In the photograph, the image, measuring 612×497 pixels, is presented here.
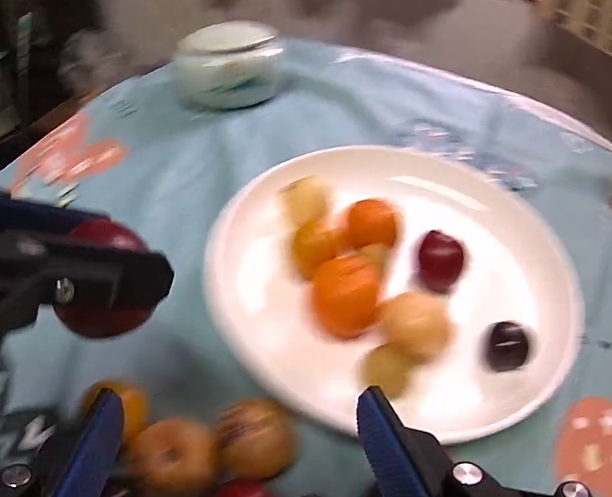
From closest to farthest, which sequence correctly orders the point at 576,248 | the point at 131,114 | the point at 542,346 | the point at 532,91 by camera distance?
the point at 542,346 → the point at 576,248 → the point at 131,114 → the point at 532,91

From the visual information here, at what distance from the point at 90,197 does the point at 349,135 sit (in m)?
0.263

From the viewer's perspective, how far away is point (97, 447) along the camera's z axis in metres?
0.081

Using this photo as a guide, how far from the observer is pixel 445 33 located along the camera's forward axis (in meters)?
0.899

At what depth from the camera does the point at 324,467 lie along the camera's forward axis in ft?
0.609

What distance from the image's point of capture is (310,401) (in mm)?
181

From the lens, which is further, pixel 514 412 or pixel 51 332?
pixel 51 332

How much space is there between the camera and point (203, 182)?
1.143 ft

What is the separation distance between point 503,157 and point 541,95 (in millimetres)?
687

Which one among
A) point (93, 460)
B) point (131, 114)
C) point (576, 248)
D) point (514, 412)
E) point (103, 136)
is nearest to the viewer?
point (93, 460)

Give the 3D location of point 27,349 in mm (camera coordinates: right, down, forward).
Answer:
(-187, 66, 220)

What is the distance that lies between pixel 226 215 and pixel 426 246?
0.445ft

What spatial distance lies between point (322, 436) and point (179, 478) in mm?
78

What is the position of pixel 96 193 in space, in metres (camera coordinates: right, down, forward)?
(-0.190, -0.055, 0.334)

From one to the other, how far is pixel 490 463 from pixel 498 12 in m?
1.000

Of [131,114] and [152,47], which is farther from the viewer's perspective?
[152,47]

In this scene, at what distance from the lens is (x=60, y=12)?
3.617 ft

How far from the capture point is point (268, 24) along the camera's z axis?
1090 mm

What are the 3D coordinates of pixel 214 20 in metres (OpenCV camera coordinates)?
(-0.263, -0.746, 1.136)

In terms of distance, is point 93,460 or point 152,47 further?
point 152,47

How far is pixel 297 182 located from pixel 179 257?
0.102m

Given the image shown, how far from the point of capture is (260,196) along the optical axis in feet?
0.991

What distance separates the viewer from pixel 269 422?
176 millimetres
